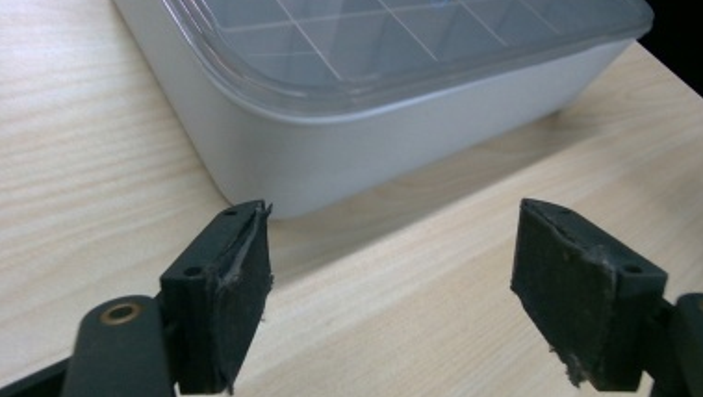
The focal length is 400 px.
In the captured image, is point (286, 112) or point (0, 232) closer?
point (286, 112)

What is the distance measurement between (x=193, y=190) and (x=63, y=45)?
0.378 feet

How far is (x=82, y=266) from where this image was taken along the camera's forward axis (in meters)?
0.163

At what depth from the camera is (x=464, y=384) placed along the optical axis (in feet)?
0.596

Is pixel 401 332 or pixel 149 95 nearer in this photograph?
pixel 401 332

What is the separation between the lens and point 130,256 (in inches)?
6.71

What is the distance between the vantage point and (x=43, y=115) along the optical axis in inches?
7.64

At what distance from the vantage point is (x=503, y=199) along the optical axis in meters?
0.254

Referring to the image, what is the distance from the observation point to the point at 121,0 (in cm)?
22.2

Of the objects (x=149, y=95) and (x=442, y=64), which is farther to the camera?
(x=149, y=95)

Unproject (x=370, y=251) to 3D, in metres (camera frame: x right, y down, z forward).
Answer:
(0.010, 0.027, 0.205)

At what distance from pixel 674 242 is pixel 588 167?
0.078m

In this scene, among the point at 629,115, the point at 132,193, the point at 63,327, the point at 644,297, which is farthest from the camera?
the point at 629,115

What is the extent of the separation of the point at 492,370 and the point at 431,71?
0.460 feet

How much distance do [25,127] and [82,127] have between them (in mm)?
22

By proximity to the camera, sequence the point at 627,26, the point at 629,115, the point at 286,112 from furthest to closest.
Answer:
the point at 629,115
the point at 627,26
the point at 286,112

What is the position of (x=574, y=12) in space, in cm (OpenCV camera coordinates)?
(15.7, -13.1, 27.7)

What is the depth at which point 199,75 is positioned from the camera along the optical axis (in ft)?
0.494

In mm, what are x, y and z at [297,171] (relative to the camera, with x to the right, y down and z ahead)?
(-21, -11, 162)

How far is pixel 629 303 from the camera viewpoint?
66 millimetres

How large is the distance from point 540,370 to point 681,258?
165 millimetres

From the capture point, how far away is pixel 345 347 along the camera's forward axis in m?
0.175

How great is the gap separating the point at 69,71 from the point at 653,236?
0.380m
